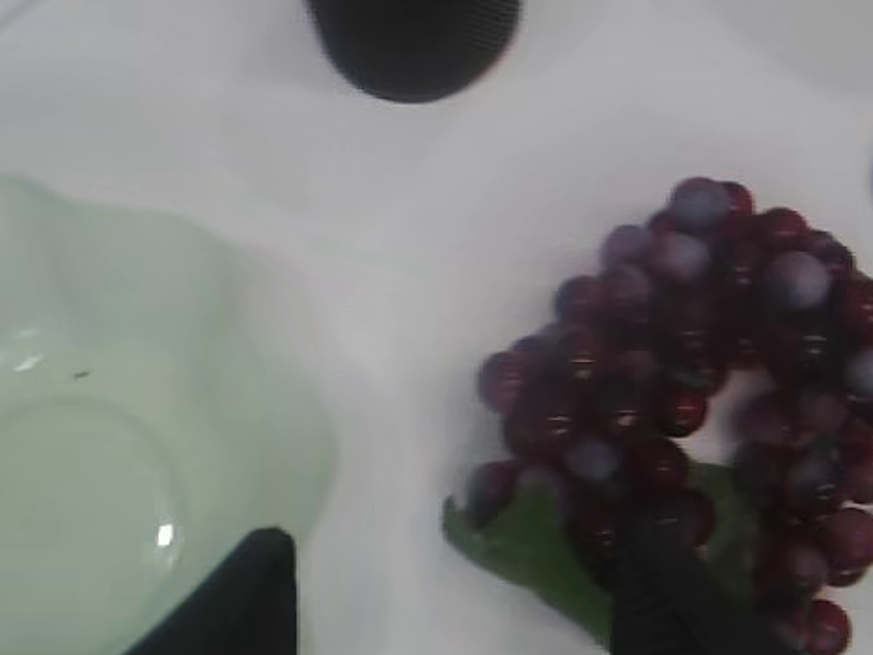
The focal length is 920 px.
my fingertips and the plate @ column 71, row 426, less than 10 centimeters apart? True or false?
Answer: False.
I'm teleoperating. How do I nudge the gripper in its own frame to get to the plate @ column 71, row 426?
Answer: 13.5 centimeters left, 7.1 centimeters down, 19.6 centimeters forward.
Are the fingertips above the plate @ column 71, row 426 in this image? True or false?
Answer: False.
